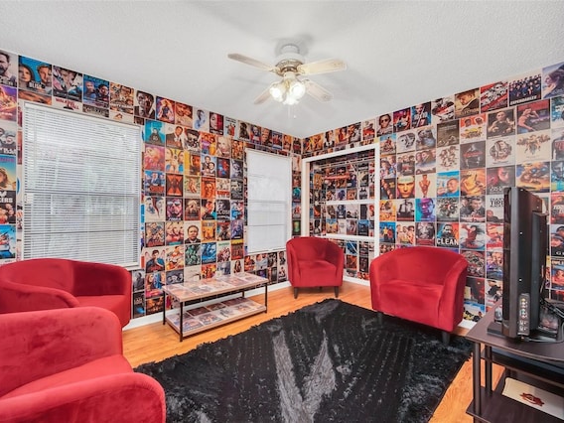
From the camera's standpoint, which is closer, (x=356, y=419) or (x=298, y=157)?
(x=356, y=419)

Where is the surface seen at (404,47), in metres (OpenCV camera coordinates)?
(1.06, -1.43, 2.29)

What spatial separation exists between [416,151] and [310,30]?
2.31m

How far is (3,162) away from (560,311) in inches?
183

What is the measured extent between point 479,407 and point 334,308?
2020 millimetres

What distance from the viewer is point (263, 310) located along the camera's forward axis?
10.8ft

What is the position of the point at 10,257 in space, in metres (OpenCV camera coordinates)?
(-2.54, 0.43, 2.26)

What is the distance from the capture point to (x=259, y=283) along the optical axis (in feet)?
10.5

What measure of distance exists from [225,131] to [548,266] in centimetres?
409

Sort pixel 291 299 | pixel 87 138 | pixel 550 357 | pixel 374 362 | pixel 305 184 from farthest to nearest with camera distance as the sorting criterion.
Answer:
1. pixel 305 184
2. pixel 291 299
3. pixel 87 138
4. pixel 374 362
5. pixel 550 357

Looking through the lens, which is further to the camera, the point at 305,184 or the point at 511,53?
the point at 305,184

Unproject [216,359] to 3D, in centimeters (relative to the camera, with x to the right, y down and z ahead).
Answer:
(-59, 133, 226)

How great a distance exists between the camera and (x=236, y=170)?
3954mm

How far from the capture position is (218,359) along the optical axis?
7.42 feet

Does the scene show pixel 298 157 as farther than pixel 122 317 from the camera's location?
Yes

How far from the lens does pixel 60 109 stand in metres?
2.54

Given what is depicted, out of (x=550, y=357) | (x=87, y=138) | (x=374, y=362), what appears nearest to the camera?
(x=550, y=357)

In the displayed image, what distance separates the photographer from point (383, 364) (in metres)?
2.25

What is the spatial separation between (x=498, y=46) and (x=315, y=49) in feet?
5.21

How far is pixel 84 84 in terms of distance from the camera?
8.78ft

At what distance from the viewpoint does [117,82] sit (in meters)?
2.86

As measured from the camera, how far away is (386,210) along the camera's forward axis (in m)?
3.88

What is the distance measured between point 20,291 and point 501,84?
4884mm
